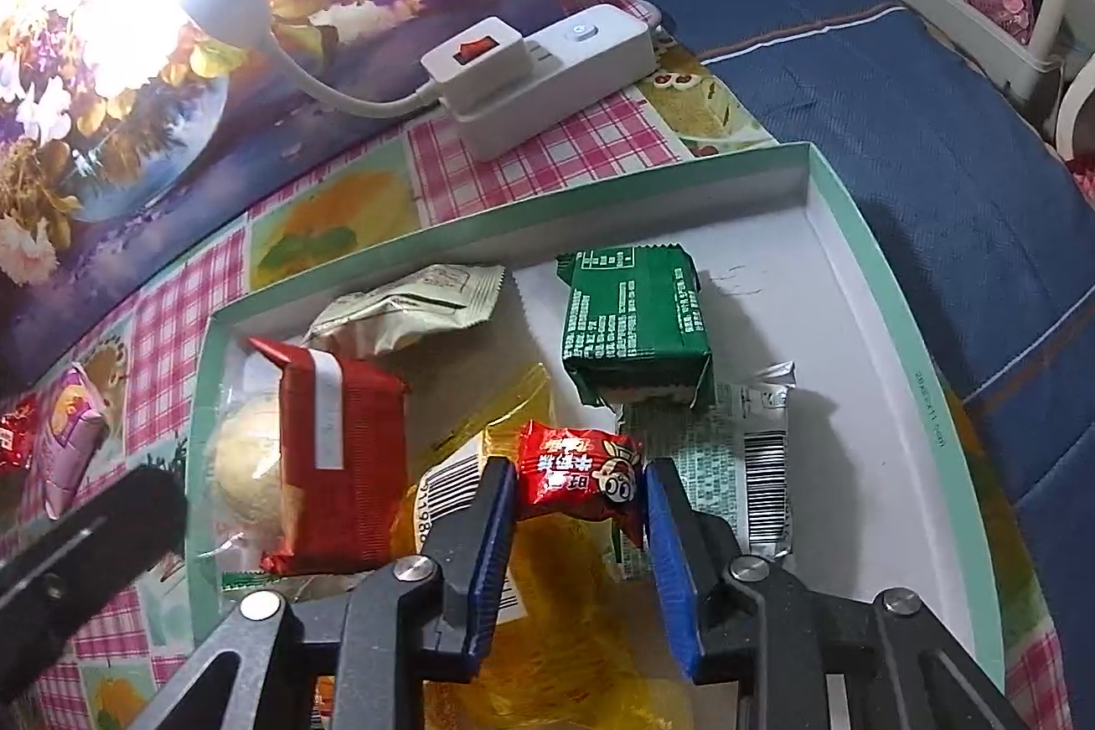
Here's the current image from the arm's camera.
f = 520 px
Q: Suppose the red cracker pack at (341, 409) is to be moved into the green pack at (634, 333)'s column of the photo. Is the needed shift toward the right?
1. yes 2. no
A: 1
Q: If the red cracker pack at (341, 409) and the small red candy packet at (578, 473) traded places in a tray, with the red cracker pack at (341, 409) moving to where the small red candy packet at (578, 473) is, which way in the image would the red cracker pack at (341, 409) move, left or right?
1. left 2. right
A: 2
